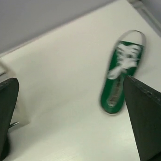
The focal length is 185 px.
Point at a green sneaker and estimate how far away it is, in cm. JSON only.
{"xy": [120, 72], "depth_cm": 44.6}
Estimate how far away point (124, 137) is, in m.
0.45
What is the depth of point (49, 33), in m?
0.66
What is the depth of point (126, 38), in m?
0.58
